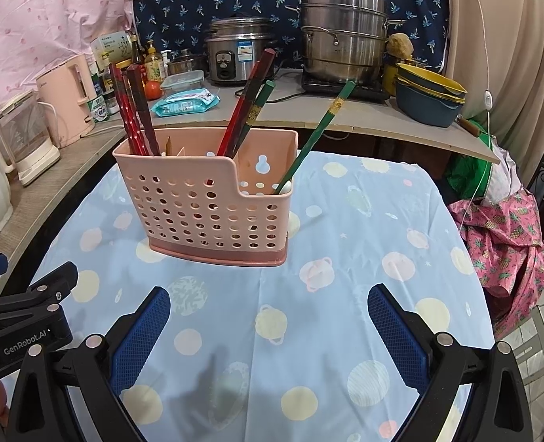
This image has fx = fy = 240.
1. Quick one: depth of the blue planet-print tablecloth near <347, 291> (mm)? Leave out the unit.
264
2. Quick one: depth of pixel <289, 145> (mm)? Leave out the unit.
246
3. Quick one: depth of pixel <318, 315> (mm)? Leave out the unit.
246
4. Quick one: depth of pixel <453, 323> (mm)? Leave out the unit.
221
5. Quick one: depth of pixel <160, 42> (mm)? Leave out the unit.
891
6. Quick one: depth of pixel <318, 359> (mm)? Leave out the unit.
212
